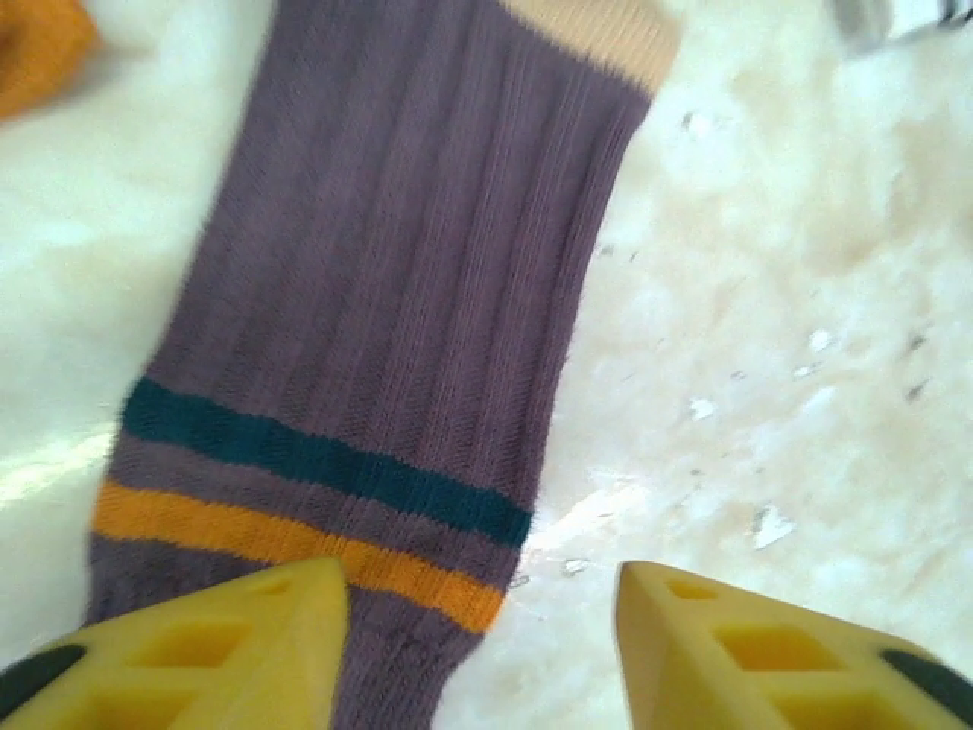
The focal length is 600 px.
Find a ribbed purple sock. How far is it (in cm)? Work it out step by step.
Location: (397, 274)
Endpoints: (188, 274), (555, 385)
Apparent span = sqrt((555 - 188)^2 + (385 - 274)^2) = 383 px
True span: about 8.4 cm
Depth = focal length * true span / apparent span = 600 * 8.4 / 383 = 13.2 cm
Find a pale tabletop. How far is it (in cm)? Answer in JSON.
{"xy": [791, 382], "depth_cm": 17.5}
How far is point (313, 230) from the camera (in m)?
0.13
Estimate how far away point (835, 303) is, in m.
0.18
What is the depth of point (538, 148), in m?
0.15
